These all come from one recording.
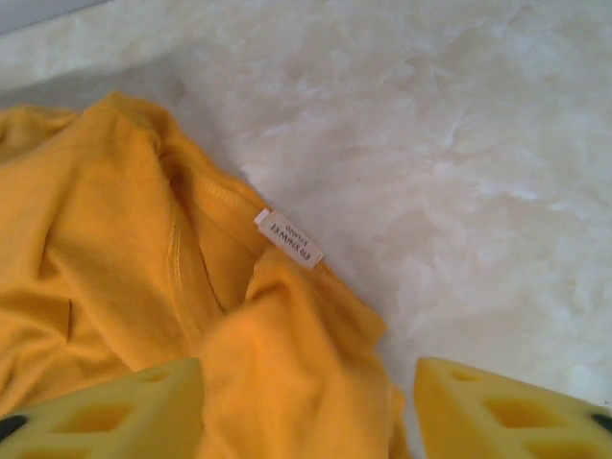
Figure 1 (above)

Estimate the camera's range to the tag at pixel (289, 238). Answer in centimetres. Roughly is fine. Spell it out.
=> Twenty-three centimetres
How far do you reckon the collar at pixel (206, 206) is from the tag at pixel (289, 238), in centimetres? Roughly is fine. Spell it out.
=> Five centimetres
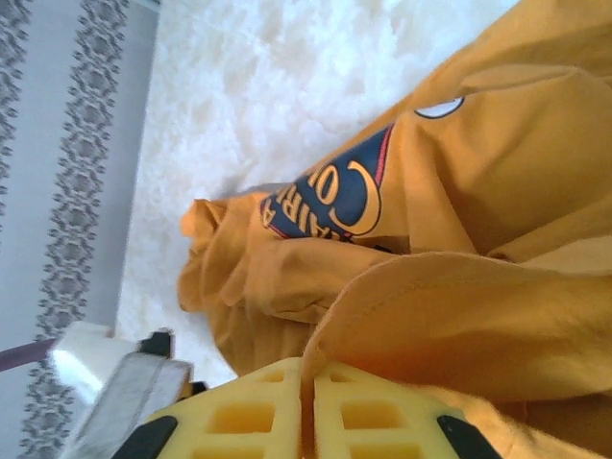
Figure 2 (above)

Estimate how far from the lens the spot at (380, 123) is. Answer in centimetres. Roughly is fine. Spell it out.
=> Twenty-five centimetres
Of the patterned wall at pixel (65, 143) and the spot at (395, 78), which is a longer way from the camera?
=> The patterned wall at pixel (65, 143)
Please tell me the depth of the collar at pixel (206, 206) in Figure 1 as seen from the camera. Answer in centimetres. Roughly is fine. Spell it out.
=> Twenty-three centimetres
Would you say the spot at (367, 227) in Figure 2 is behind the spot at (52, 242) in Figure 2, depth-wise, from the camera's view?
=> No
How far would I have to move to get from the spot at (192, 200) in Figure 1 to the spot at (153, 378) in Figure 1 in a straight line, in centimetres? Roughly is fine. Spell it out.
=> Sixteen centimetres
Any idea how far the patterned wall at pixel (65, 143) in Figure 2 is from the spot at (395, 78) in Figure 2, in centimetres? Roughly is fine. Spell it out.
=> Fifty-nine centimetres
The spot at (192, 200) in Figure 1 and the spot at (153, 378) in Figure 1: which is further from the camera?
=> The spot at (192, 200) in Figure 1
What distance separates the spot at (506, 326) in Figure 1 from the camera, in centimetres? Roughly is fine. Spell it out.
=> Twenty-one centimetres
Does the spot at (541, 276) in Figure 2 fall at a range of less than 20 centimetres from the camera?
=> Yes
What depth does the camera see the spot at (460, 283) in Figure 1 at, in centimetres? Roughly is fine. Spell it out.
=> Twenty-two centimetres
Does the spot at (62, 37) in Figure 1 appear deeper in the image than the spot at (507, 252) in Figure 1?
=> Yes
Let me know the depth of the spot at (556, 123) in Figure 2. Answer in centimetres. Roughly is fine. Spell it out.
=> Thirteen centimetres
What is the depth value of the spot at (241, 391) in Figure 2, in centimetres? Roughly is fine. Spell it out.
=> Seven centimetres
